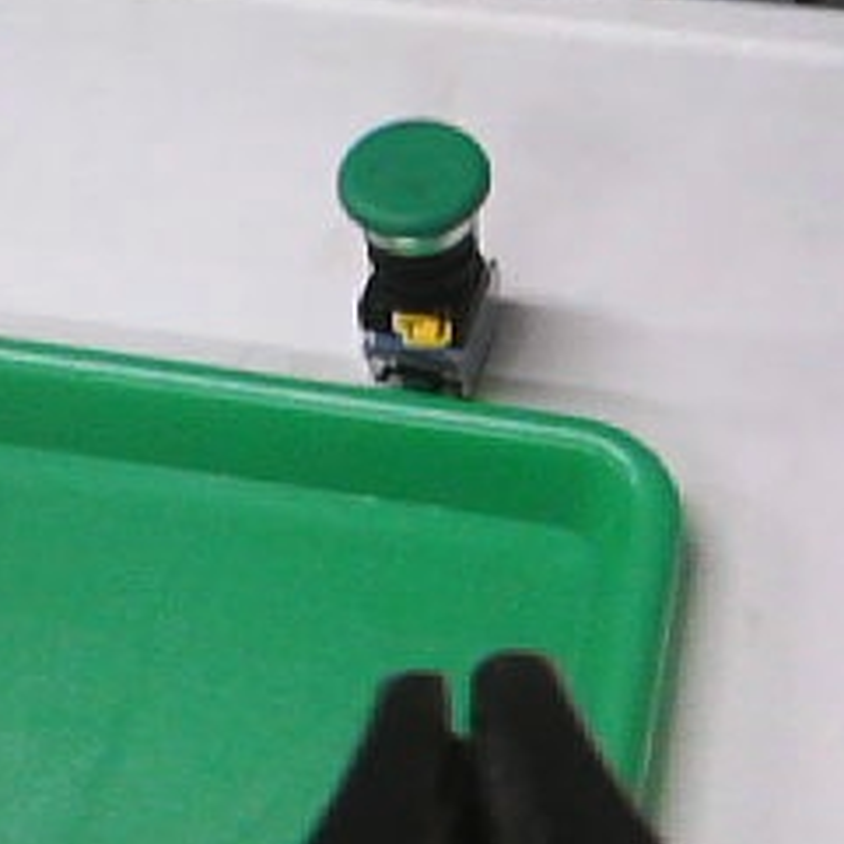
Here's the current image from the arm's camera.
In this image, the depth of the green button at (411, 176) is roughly 42.1cm.
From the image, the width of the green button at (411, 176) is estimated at 3.6cm.
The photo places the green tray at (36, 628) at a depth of 43.6cm.
